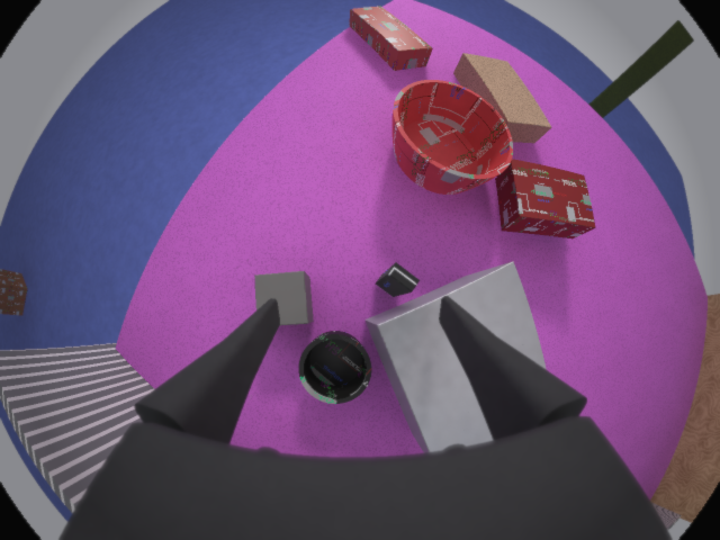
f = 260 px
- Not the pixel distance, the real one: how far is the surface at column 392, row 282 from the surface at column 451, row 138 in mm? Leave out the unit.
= 191
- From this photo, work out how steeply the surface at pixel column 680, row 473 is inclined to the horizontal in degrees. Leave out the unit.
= 90
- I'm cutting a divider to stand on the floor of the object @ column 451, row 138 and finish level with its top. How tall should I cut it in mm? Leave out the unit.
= 52
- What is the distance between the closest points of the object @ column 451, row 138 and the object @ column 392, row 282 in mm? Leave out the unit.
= 87
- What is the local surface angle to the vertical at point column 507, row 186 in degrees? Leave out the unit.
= 10
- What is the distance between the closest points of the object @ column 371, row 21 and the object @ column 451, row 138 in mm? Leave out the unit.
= 85
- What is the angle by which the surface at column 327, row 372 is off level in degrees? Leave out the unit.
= 0
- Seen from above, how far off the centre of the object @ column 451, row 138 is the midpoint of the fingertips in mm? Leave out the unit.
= 187
